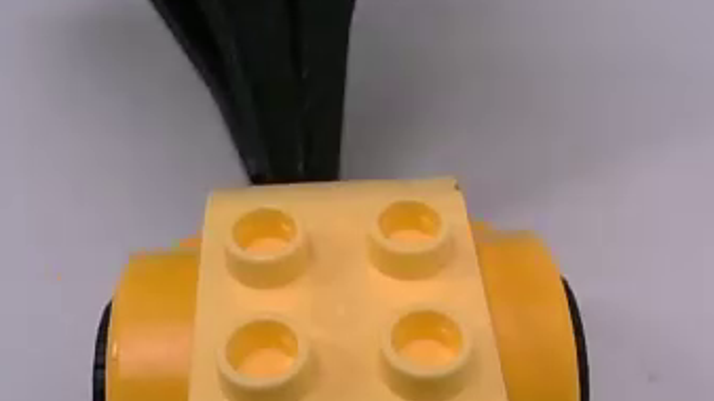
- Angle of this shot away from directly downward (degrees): 47 deg
